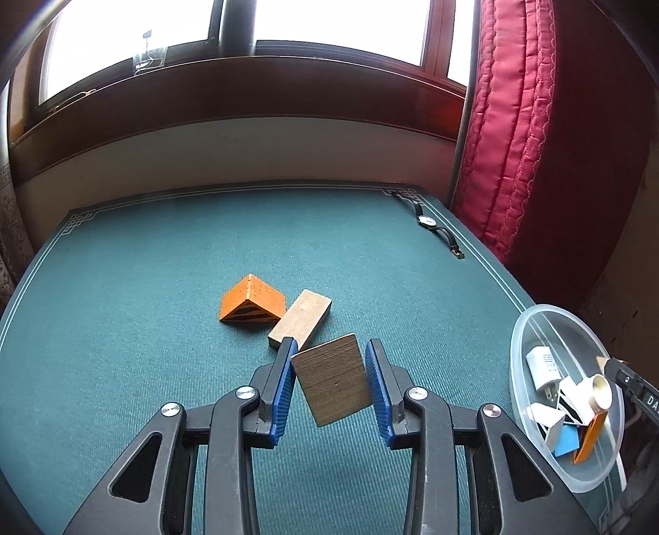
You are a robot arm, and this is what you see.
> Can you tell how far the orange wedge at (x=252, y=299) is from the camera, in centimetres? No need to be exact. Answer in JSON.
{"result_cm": 19}
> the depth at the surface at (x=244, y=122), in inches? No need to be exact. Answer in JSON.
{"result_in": 14}
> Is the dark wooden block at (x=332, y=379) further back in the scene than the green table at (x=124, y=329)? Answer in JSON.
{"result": false}
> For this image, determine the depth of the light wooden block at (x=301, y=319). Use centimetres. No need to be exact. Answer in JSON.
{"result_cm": 20}
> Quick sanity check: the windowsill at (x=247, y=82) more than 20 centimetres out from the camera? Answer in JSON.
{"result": true}
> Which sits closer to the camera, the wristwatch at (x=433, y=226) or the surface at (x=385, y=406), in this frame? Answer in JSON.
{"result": "surface at (x=385, y=406)"}
